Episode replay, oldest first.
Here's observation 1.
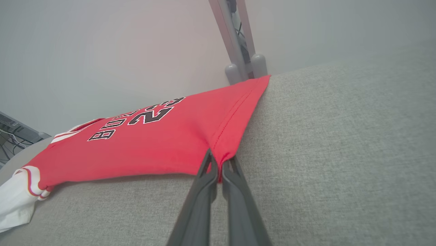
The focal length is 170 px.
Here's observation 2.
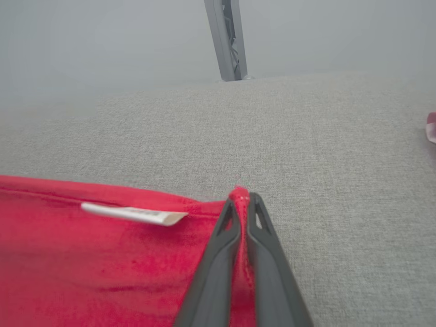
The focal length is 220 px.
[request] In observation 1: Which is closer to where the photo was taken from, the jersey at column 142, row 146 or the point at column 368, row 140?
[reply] the point at column 368, row 140
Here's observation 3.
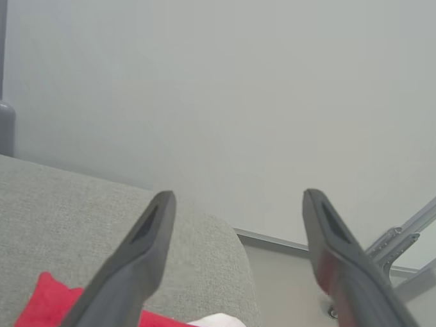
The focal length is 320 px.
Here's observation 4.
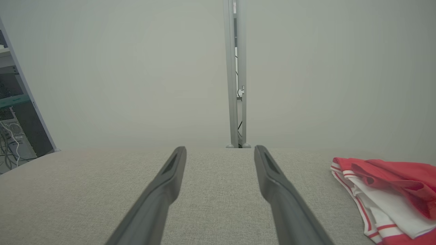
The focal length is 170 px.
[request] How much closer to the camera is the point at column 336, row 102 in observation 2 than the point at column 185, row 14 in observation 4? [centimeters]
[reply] 42.0 cm
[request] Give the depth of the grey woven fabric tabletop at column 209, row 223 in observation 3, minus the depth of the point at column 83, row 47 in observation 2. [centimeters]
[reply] -22.9 cm
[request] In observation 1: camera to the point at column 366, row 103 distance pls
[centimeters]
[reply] 13.6 cm
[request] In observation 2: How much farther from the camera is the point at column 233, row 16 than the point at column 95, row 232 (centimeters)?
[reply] 36.9 cm
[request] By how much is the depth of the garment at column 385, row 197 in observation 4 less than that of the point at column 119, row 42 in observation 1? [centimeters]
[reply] 22.7 cm
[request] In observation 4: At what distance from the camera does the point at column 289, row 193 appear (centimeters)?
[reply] 7.1 cm
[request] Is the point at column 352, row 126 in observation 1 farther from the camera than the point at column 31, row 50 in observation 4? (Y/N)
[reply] N
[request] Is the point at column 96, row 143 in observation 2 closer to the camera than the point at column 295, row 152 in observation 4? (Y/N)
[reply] Y
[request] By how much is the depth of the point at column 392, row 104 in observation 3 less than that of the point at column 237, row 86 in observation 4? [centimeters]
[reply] 15.1 cm
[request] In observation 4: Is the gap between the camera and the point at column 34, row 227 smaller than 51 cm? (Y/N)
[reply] Y
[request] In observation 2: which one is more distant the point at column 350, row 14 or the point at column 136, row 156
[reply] the point at column 350, row 14
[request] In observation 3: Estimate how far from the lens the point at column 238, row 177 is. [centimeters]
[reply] 65.4 cm
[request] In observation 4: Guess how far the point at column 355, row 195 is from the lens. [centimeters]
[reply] 25.3 cm
